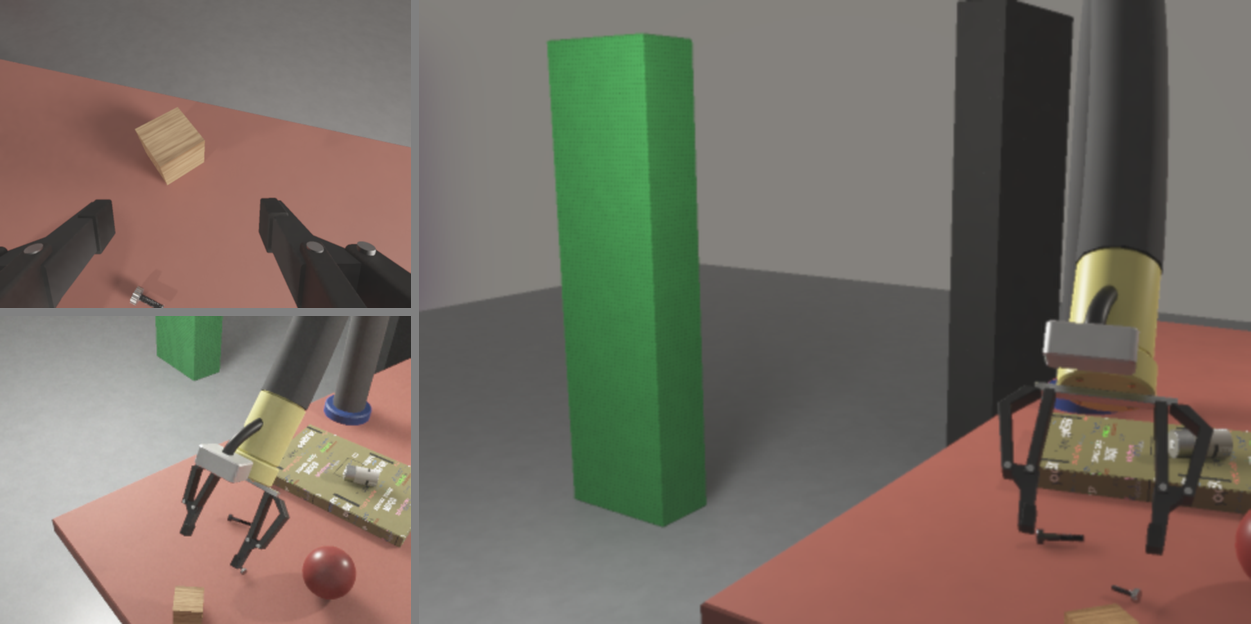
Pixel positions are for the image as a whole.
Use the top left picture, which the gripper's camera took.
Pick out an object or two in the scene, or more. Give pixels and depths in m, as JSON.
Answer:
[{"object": "block", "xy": [172, 144], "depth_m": 0.147}, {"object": "bolt", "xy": [144, 298], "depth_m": 0.132}]

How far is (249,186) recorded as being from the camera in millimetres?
172

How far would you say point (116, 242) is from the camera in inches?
5.95

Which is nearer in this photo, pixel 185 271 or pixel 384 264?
pixel 384 264

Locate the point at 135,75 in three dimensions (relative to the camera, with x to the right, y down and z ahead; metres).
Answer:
(-0.372, -0.420, 1.162)

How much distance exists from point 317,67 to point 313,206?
129.6 cm

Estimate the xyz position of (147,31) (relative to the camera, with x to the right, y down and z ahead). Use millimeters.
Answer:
(-352, -753, 1334)

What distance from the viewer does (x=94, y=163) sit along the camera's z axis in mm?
178

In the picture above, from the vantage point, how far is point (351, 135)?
0.20 meters

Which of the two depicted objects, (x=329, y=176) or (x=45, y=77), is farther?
(x=45, y=77)

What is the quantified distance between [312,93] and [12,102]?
1.21 meters

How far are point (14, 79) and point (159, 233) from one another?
0.22 meters

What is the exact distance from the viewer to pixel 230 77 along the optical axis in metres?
1.17

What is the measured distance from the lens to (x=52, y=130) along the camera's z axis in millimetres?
192

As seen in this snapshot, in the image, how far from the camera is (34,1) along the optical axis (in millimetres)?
1453

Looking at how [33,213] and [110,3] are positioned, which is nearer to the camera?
[33,213]

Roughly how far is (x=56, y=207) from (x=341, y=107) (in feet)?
4.11

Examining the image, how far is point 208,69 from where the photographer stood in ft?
3.92
